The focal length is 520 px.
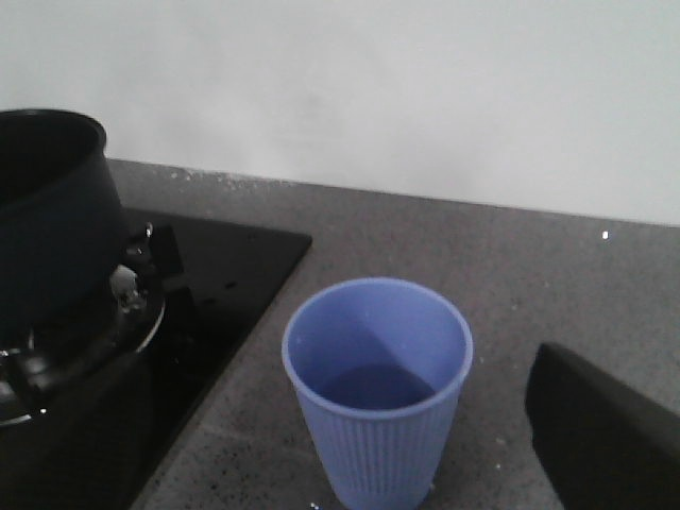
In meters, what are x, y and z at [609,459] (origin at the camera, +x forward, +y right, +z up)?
(0.088, 0.044, -0.036)

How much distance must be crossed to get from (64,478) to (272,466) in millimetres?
229

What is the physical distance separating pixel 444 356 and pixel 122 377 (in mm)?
172

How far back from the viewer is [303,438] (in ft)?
1.007

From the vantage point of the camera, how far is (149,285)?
1.322ft

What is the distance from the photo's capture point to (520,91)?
42.5 cm

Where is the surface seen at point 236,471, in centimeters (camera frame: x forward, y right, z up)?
(29.2, -6.0, -12.7)

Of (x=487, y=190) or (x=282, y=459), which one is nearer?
(x=282, y=459)

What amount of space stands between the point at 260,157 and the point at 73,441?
48.9 cm

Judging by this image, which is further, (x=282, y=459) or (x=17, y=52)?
(x=17, y=52)

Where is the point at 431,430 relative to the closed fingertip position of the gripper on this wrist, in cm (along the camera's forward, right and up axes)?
(9.5, 3.5, -4.4)

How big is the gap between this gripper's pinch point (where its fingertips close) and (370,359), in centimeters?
16.2

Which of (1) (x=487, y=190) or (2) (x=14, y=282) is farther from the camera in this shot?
(1) (x=487, y=190)

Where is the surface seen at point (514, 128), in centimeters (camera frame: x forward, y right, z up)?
(44.6, 14.5, 9.9)

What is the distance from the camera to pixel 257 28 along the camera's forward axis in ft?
1.536

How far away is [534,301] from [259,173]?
319 millimetres

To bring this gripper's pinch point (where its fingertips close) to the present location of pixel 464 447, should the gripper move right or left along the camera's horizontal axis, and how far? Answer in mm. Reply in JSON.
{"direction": "right", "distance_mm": 67}

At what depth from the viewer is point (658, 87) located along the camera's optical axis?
391 millimetres

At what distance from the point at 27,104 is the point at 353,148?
1.323 feet

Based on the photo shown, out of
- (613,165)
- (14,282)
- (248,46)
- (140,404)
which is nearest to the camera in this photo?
(140,404)

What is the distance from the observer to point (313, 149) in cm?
52.7

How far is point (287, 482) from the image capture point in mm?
285

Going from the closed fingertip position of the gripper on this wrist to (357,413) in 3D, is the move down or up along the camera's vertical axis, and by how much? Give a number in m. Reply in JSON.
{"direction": "down", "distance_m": 0.032}

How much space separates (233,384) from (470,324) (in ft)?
0.558

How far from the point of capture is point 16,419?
1.025ft

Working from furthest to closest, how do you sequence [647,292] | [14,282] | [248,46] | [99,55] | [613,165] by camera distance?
[99,55] > [248,46] > [613,165] > [647,292] > [14,282]

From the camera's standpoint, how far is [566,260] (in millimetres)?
426
